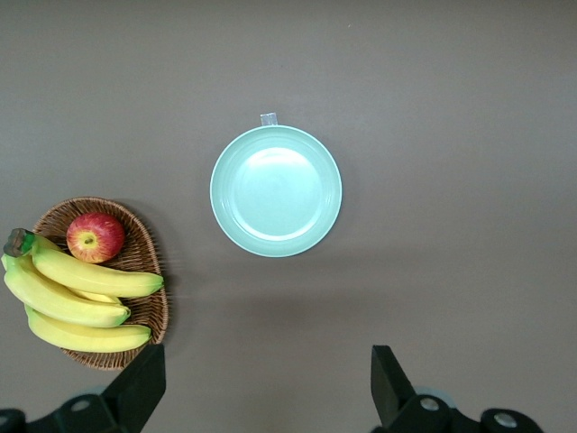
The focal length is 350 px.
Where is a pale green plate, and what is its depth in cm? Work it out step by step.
Position in the image: (275, 191)
Opposite edges: (229, 144), (323, 238)
Size in pixels = √((323 − 229)² + (238 − 144)²) = 133 px
Physical size ≈ 19.9 cm
Distance from the camera = focal length × physical size / size in pixels = 350 × 19.9 / 133 = 52.4 cm
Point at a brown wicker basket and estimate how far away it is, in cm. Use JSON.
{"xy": [144, 262], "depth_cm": 55.0}
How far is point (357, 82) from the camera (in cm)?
52.5
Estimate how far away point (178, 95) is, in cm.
53.8
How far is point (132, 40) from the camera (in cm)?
53.1
